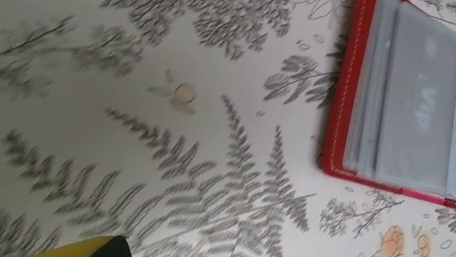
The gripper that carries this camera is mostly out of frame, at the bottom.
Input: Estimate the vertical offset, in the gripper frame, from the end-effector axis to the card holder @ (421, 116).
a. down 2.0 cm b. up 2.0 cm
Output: a
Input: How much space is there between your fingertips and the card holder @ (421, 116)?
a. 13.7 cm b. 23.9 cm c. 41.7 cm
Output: a
